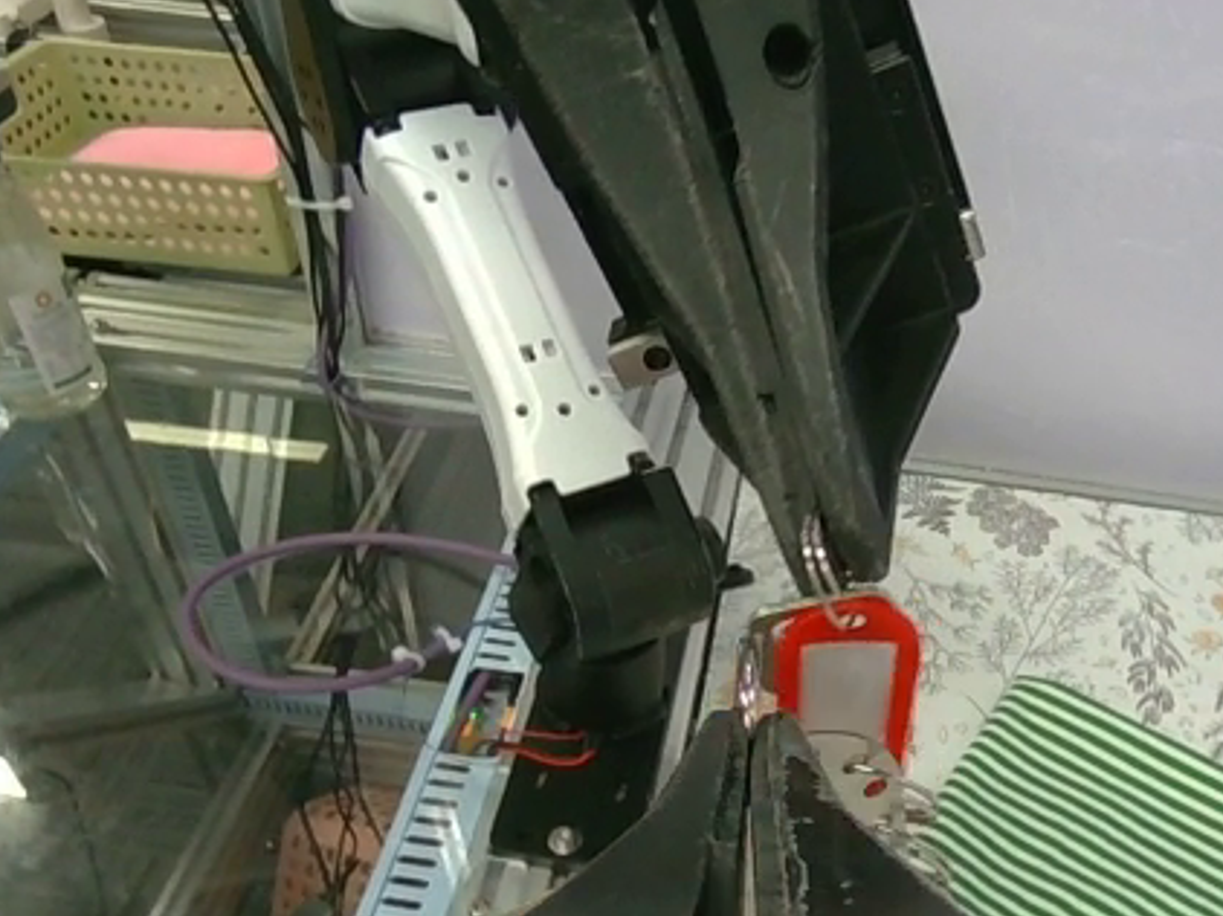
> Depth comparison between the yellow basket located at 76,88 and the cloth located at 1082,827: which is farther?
yellow basket
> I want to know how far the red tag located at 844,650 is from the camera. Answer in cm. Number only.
16.4
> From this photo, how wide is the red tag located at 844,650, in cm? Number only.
2.1
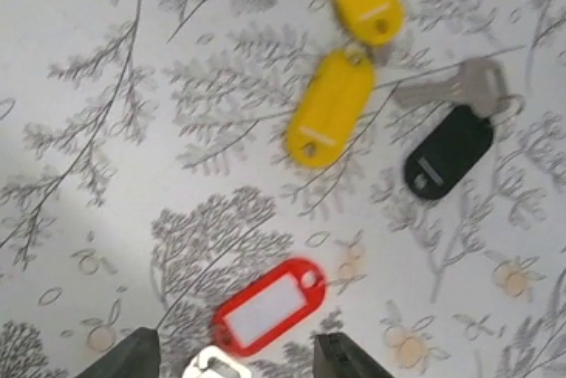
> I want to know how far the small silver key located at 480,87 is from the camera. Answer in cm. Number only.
25.0
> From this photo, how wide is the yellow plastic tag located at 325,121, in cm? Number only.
2.1
